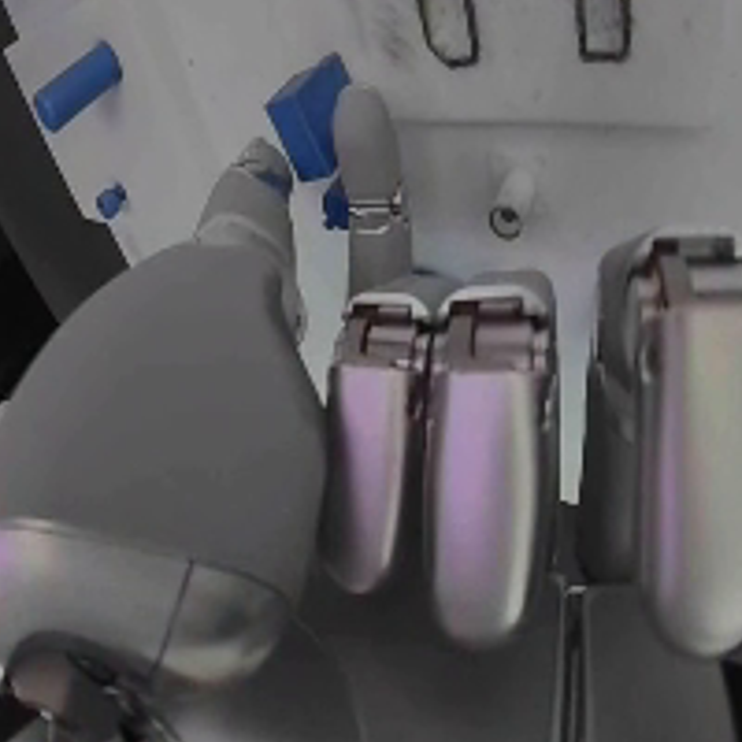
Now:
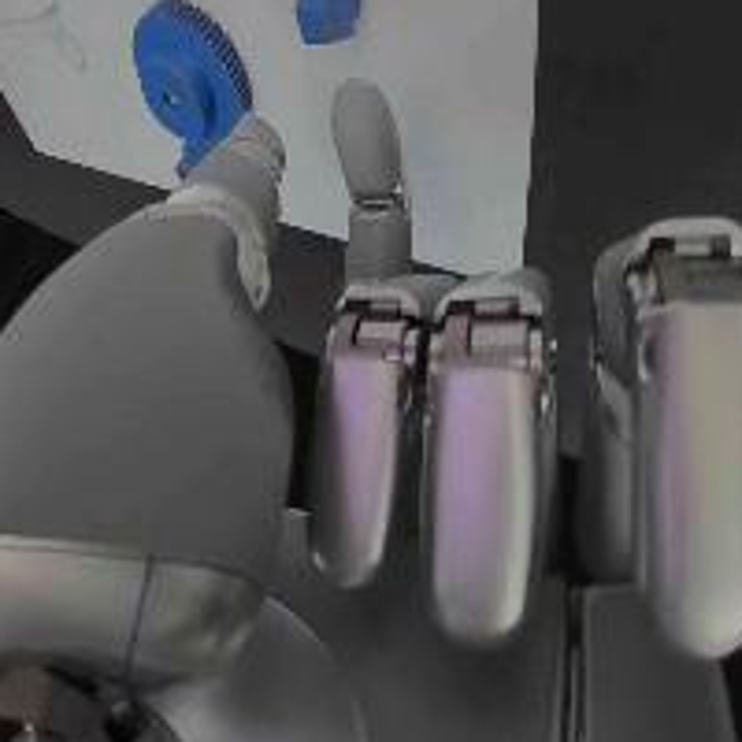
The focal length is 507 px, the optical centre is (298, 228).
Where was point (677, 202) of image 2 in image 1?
out of view
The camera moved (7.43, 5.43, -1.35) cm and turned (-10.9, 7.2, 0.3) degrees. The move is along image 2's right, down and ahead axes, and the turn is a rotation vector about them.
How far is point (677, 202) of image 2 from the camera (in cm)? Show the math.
Match in image 1: out of view, so can't triangulate
Depth ≈ 13.8 cm
